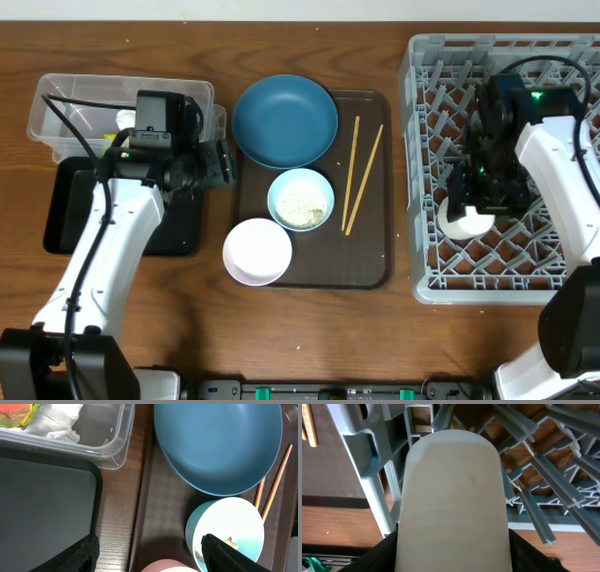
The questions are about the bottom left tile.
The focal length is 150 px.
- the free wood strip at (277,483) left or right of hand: Right.
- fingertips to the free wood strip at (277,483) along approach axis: 19 centimeters.
